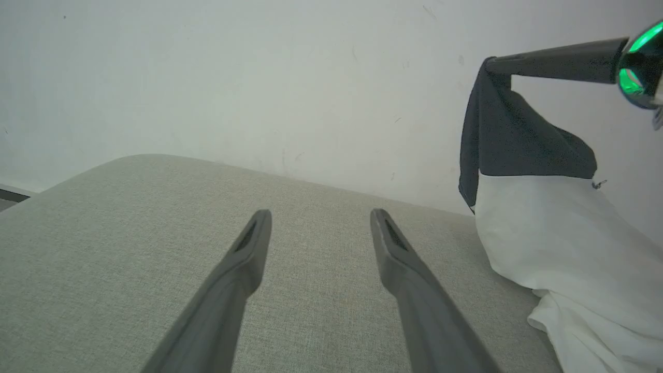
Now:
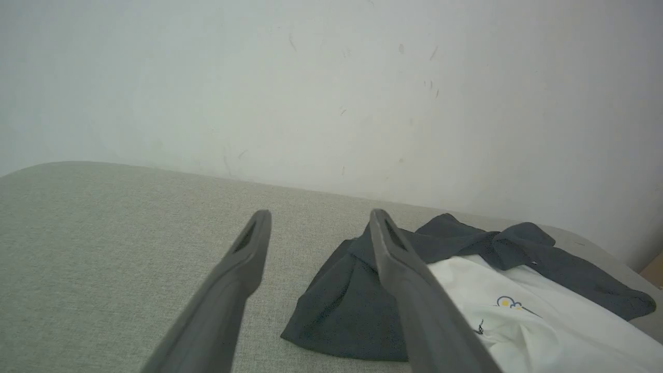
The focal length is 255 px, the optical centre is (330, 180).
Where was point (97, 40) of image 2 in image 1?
[185, 51]
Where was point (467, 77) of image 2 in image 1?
[528, 88]
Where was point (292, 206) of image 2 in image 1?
[347, 206]
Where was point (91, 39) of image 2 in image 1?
[180, 50]
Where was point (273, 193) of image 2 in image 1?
[330, 192]
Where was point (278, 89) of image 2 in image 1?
[337, 96]
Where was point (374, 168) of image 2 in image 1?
[424, 175]
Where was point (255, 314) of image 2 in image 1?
[322, 295]
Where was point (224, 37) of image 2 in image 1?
[292, 49]
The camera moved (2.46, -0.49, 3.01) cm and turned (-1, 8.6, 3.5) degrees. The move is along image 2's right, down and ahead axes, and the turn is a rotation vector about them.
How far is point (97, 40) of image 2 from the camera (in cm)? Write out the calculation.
Same point in image 1: (185, 51)
Lens distortion: too large to triangulate
Depth: about 43.1 cm
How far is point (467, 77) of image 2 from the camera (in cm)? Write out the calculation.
Same point in image 1: (528, 88)
Lens distortion: too large to triangulate
Depth: about 50.1 cm
